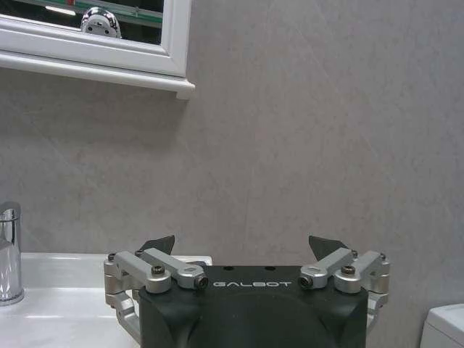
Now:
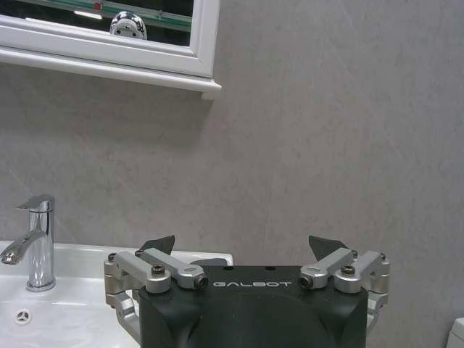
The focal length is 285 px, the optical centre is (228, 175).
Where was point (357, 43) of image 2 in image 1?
[331, 42]
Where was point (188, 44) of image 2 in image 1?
[159, 42]
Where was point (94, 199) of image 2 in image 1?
[65, 204]
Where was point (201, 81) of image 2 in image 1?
[174, 80]
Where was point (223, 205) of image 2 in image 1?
[201, 207]
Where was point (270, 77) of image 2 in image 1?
[245, 76]
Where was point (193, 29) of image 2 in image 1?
[165, 27]
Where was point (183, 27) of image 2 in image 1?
[153, 25]
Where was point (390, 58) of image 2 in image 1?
[363, 57]
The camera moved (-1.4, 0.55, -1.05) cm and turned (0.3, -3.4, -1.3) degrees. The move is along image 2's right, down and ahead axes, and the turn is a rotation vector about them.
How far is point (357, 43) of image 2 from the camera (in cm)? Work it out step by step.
In image 1: (331, 42)
Lens distortion: small
Corrected for the turn = (331, 42) rotated by (-0.3, 3.4, 1.3) degrees = (353, 43)
Parallax in x = 353 - 357 = -4 px, too small to triangulate
Depth ≈ 68.2 cm
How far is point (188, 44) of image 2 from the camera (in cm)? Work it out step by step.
In image 1: (159, 42)
Lens distortion: small
Corrected for the turn = (159, 42) rotated by (-0.3, 3.4, 1.3) degrees = (180, 44)
Parallax in x = 180 - 188 = -8 px, too small to triangulate
Depth ≈ 54.3 cm
